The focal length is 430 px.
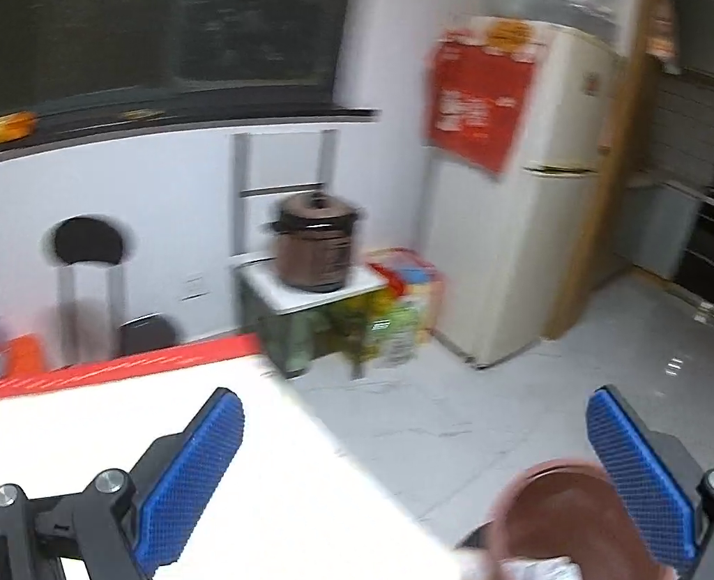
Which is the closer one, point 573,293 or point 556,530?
point 556,530

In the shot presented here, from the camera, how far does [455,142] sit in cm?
154.1

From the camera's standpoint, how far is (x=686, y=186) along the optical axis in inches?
92.01

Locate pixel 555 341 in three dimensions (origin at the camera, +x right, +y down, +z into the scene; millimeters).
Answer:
(978, 264, 1968)

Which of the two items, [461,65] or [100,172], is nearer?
[100,172]

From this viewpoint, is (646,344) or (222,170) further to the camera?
(646,344)

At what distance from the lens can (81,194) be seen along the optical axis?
1081 millimetres

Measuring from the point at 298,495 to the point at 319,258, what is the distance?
90.3 centimetres

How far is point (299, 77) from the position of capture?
147.5 cm

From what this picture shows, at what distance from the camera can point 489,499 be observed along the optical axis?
1.19m

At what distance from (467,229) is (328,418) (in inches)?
34.60

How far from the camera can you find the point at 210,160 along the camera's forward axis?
1.29 m

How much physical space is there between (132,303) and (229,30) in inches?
38.79

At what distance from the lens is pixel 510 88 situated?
127.9 cm

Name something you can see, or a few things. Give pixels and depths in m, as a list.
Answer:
- fridge (528, 217): 1.370 m
- table (333, 579): 0.325 m
- brown cooker (316, 252): 1.238 m
- black chair (90, 240): 0.871 m

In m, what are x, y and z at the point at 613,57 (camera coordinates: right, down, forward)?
(0.931, -0.873, 1.217)

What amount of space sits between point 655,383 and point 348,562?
2.00 m

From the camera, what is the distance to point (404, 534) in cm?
35.2
